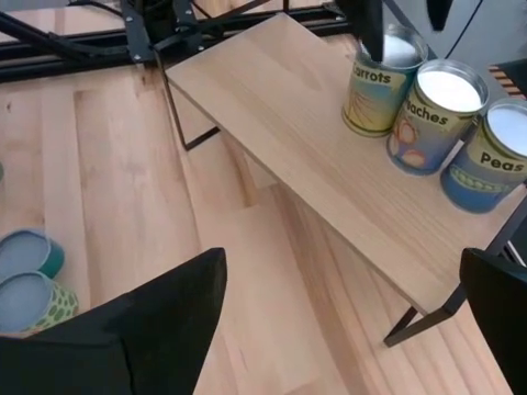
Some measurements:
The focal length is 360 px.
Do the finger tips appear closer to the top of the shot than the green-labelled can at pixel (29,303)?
Yes
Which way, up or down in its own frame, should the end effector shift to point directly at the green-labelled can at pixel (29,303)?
Down
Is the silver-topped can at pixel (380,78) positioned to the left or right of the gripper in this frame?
Right
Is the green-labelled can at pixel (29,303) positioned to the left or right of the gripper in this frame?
Left
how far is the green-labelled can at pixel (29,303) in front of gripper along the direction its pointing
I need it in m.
0.207 m
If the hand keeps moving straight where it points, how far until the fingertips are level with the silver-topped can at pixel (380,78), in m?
0.264 m
